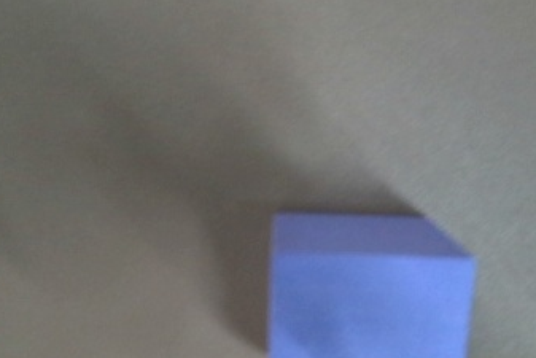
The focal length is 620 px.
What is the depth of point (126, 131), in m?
0.23
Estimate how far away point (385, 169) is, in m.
0.23
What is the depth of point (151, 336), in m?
0.24
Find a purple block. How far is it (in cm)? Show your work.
Position in the image: (371, 290)
Endpoints: (269, 326), (468, 332)
Span in pixels = sqrt((468 - 269)^2 + (332 - 326)^2) = 199 px
True span: about 5.9 cm
Depth = focal length * true span / span in pixels = 620 * 5.9 / 199 = 18.4 cm
